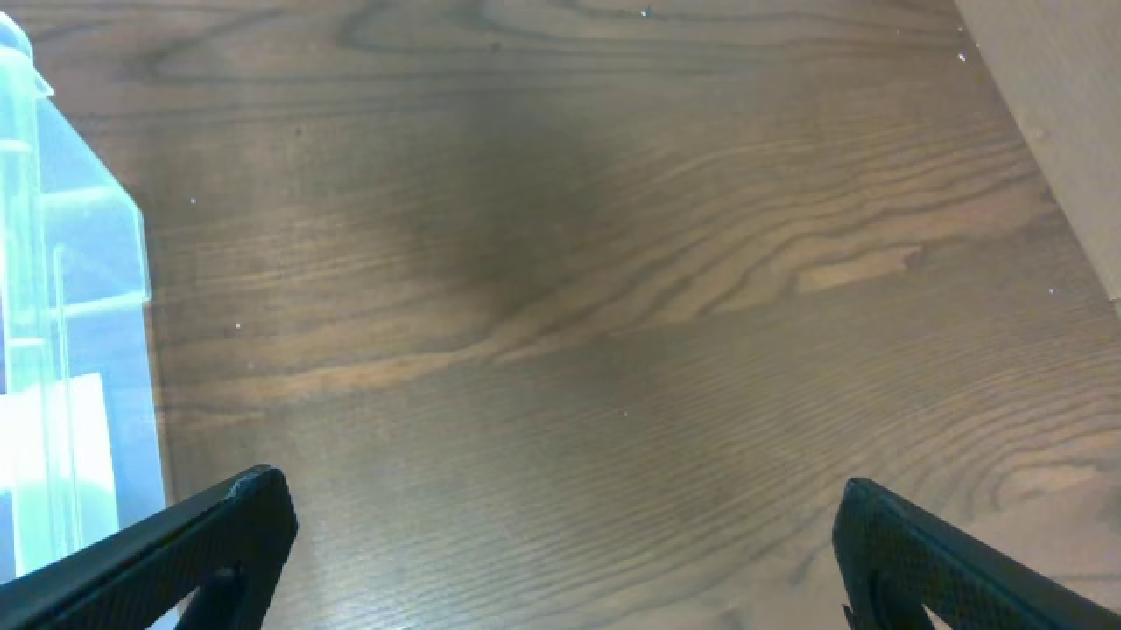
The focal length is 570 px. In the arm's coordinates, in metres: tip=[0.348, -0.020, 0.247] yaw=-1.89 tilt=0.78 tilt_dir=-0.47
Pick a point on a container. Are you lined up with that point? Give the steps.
Container: at (48, 482)
Going straight down, the gripper lands at: (488, 514)
Gap right in the image ≈ -0.153 m
Gap up in the image ≈ 0.008 m
Image right, in the arm's axes = (cos(yaw), sin(yaw)) = (cos(-1.89), sin(-1.89)) = (-0.314, -0.949)
Image up, in the arm's axes = (-sin(yaw), cos(yaw)) = (0.949, -0.314)
Move = gap right * image right + gap up * image up = -0.153 * (-0.314, -0.949) + 0.008 * (0.949, -0.314) = (0.056, 0.143) m
Target = tip + move = (0.348, -0.020) + (0.056, 0.143) = (0.404, 0.123) m
Length of the move = sqrt(0.056^2 + 0.143^2) = 0.154 m
Lined up (within 0.02 m)? 0.154 >= 0.02, so no
